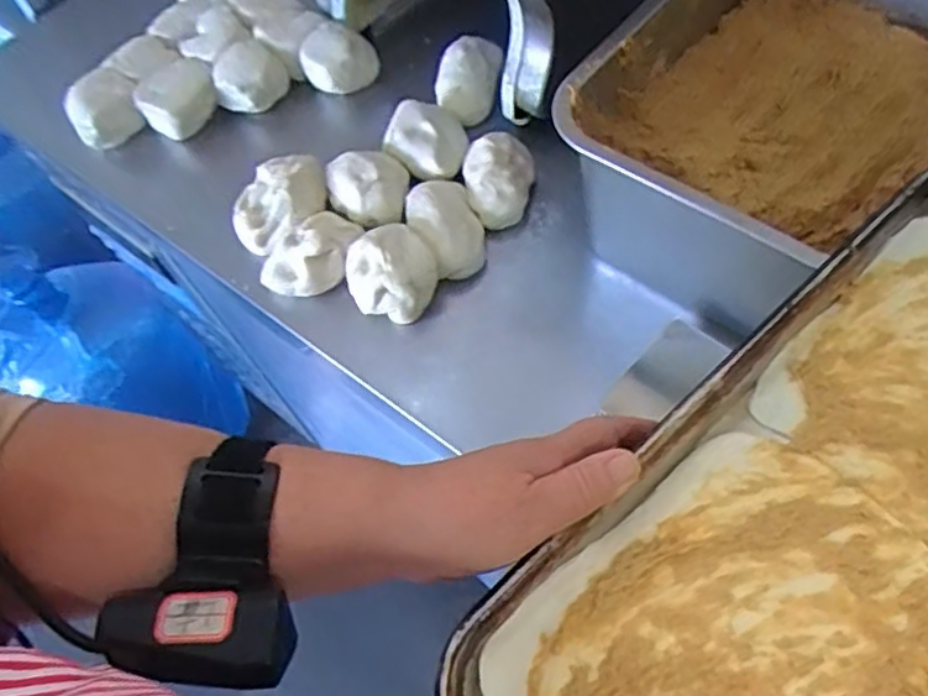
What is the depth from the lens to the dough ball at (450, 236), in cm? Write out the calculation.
Edge pixels: (423, 182), (470, 277)
True size across the view ≈ 9.1 cm
Apparent size = √((470 − 423)² + (277 − 182)²) = 106 px
Focal length ≈ 750 px
Depth = focal length × true size / apparent size = 750 × 9.1 / 106 = 64.4 cm
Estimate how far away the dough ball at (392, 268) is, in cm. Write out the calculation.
Edge pixels: (394, 223), (395, 324)
True size across the view ≈ 8.3 cm
Apparent size = √((395 − 394)² + (324 − 223)²) = 101 px
Depth = focal length × true size / apparent size = 750 × 8.3 / 101 = 61.6 cm
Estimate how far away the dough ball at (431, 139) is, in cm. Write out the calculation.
Edge pixels: (388, 122), (463, 160)
True size across the view ≈ 7.7 cm
Apparent size = √((463 − 388)² + (160 − 122)²) = 84 px
Depth = focal length × true size / apparent size = 750 × 7.7 / 84 = 68.8 cm
